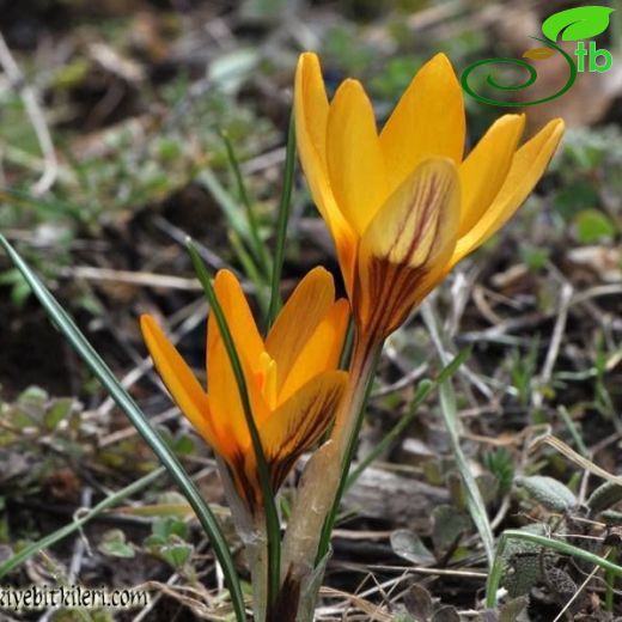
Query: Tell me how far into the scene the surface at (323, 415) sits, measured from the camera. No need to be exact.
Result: Depth: 8 inches.
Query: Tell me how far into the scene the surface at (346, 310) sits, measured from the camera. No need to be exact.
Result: Depth: 9 inches.
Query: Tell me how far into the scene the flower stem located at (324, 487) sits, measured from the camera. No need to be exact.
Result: Depth: 9 inches.
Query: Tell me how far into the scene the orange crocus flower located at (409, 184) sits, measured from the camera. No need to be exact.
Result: Depth: 8 inches.
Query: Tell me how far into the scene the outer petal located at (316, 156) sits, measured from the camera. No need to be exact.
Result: Depth: 9 inches.
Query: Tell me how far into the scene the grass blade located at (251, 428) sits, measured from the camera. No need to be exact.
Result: Depth: 8 inches.
